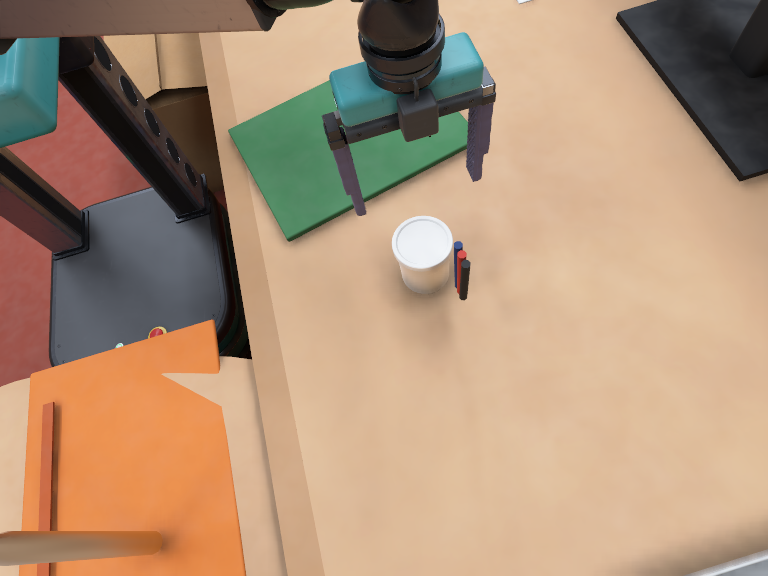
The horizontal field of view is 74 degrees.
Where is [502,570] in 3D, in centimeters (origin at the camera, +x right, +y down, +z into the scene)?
(12.4, 29.6, 53.2)

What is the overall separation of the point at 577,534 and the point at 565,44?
73.8cm

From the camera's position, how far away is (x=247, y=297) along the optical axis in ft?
2.331

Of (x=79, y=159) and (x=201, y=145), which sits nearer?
(x=201, y=145)

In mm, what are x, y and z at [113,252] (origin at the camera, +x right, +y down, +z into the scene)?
(-737, -97, 1385)

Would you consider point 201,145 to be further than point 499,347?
Yes

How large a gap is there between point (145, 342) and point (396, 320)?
37.6 centimetres

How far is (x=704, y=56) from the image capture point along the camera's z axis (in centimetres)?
78.0

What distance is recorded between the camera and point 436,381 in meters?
0.626

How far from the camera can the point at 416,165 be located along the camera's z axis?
0.758 metres

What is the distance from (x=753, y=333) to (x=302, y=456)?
557mm

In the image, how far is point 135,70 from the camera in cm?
146.4

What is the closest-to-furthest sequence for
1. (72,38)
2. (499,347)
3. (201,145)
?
(499,347) < (72,38) < (201,145)

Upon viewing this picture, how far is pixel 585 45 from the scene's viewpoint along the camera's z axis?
2.744ft

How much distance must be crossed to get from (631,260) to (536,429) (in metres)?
0.259

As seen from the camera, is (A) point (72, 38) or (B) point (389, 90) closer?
(B) point (389, 90)

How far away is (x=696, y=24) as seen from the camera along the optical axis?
31.89 inches

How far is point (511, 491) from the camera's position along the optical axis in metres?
0.563

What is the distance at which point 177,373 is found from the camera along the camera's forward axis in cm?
71.7

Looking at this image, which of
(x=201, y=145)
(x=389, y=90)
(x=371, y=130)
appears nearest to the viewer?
(x=389, y=90)

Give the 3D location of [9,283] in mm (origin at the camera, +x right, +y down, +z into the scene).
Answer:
(-1269, -15, 1721)

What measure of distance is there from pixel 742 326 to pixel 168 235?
1295 millimetres

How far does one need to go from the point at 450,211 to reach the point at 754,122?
44.5 centimetres
